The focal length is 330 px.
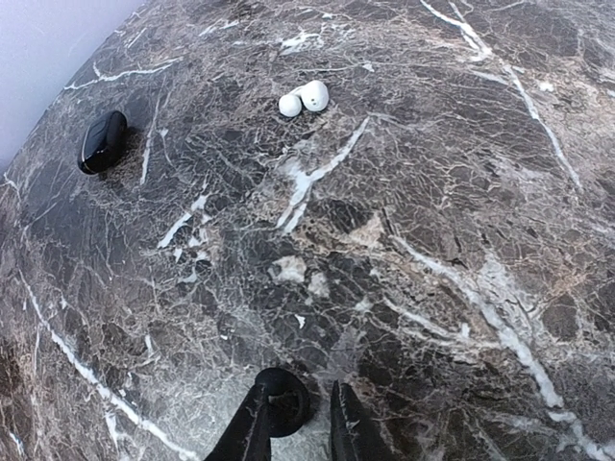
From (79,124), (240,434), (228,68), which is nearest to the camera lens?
(240,434)

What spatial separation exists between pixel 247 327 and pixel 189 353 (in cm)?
3.2

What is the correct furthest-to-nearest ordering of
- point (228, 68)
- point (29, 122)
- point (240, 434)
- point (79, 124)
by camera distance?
point (29, 122)
point (79, 124)
point (228, 68)
point (240, 434)

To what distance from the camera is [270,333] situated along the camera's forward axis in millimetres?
129

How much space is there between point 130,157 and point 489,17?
26.6cm

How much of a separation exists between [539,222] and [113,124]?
27.1 centimetres

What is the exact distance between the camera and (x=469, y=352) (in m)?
0.100

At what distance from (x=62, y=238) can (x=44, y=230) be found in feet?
0.143

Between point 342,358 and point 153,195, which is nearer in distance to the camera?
point 342,358

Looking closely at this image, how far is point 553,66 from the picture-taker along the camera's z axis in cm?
12.8

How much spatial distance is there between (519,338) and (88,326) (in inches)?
8.66

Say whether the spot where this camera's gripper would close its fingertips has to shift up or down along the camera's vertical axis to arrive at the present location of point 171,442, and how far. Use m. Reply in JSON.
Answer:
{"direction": "down", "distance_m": 0.045}

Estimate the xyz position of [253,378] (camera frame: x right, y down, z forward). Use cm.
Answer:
(-1.8, 6.0, 12.3)

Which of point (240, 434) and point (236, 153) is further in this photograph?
point (236, 153)

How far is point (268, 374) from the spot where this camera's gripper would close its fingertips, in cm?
2.7

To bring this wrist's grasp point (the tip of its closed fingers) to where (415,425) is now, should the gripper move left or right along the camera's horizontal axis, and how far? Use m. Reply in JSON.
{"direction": "right", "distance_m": 0.041}

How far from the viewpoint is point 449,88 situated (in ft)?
0.476

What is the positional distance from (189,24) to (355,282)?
0.313 m

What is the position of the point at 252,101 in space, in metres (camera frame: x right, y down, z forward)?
(-0.028, -0.079, 0.189)

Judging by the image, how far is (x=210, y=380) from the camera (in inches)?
5.08

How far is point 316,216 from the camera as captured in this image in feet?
0.468

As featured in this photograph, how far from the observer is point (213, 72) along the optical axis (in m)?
0.221

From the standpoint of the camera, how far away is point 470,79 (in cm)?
14.3

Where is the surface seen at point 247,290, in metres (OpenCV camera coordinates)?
(-0.022, 0.026, 0.140)

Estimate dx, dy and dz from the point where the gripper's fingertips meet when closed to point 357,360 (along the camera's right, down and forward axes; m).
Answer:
(0.021, -0.005, 0.020)

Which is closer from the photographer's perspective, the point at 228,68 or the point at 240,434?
the point at 240,434

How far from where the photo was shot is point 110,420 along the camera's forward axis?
0.451ft
